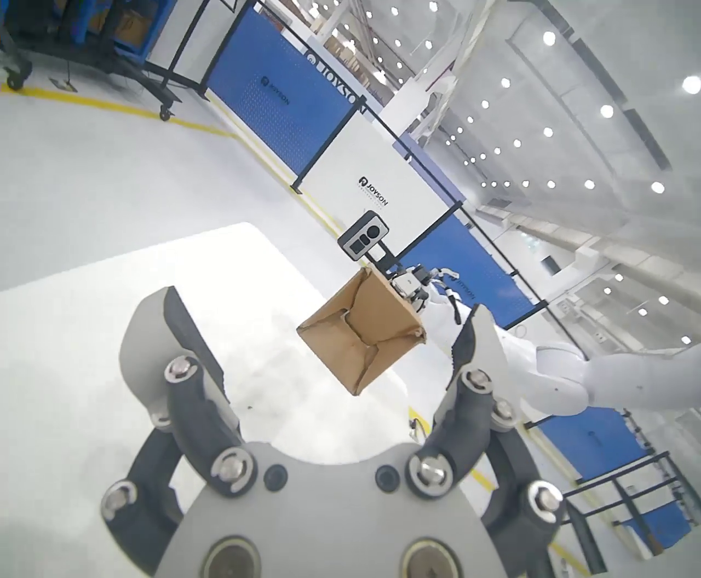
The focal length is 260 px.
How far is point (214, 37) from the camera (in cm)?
242.8
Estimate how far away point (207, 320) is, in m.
0.37
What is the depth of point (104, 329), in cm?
26.9
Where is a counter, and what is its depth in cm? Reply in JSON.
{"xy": [82, 329], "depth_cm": 25.3}
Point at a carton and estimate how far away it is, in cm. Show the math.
Pixel: (361, 334)
Edge pixels: (325, 365), (401, 297)
Span in the image = √((401 - 325)² + (365 - 297)²) = 102 px
True span ≈ 8.7 cm
Distance = focal length · true span / span in the image = 260 · 8.7 / 102 = 22.2 cm
